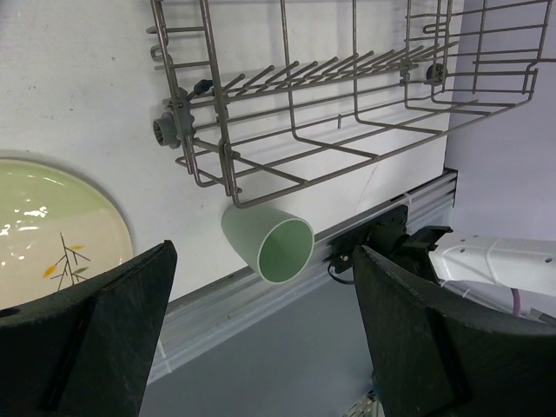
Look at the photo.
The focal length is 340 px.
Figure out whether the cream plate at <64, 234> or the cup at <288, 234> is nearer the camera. Between the cup at <288, 234> and the cream plate at <64, 234>, the one closer to the camera is the cream plate.
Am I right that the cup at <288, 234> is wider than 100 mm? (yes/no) No.
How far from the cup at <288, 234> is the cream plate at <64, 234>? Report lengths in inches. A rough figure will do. The vector from the cream plate at <64, 234> to the cup at <288, 234> has a length of 9 in.
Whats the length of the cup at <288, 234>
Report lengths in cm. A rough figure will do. The longest visible dimension of the cup at <288, 234> is 12 cm.
